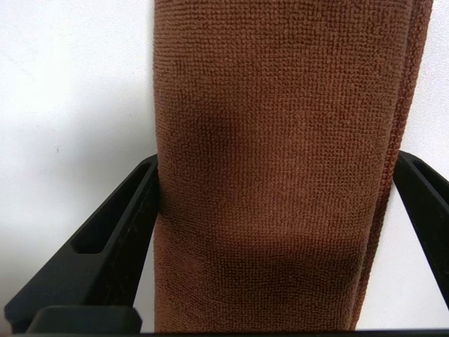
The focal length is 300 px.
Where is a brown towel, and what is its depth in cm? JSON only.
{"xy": [286, 74], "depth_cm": 8.6}
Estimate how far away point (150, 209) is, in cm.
10.0
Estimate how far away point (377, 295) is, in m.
0.155
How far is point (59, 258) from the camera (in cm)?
7.1
